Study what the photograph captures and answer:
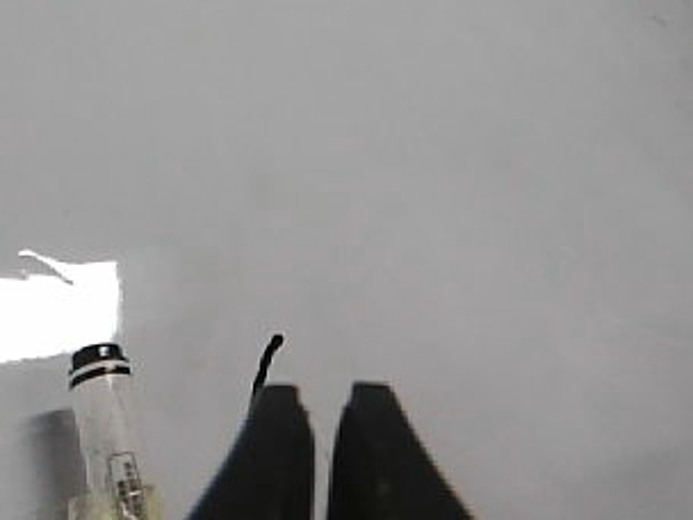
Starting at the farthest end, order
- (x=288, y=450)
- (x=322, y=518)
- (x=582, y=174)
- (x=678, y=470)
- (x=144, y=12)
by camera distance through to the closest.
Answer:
(x=582, y=174)
(x=678, y=470)
(x=144, y=12)
(x=322, y=518)
(x=288, y=450)

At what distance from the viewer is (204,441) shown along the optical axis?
32.2 cm

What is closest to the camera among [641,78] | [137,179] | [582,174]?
[137,179]

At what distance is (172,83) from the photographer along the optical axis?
1.246 ft

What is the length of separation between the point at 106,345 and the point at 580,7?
354mm

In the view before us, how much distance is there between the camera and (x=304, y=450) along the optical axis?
0.329 feet

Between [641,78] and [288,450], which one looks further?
[641,78]

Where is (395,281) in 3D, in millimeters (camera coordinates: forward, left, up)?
(394, -17, -7)

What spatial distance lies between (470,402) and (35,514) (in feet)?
0.51

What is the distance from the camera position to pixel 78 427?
30.2 centimetres

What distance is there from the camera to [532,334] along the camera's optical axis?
422 mm

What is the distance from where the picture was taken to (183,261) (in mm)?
348

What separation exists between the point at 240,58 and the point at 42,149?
0.312 feet

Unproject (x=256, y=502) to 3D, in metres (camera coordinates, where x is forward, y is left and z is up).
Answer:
(0.090, 0.007, -0.019)

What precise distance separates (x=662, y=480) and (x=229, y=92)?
211 millimetres

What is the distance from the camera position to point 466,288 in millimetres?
413

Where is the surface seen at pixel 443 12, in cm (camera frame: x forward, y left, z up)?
(49.5, -4.3, 11.0)

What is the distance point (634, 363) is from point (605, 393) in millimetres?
26

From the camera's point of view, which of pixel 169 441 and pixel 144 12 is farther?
pixel 144 12

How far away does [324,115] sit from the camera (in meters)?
0.42

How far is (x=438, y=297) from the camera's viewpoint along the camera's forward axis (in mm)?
403

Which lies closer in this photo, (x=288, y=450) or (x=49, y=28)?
(x=288, y=450)

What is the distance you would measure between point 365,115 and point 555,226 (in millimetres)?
94
